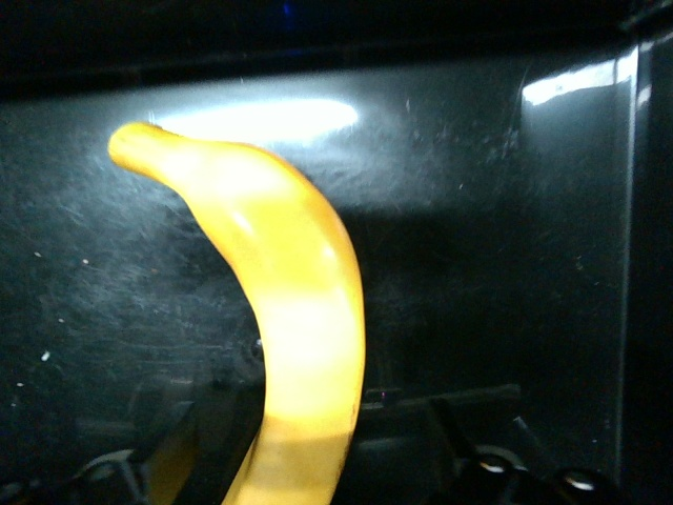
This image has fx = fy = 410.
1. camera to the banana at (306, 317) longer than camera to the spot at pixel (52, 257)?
no
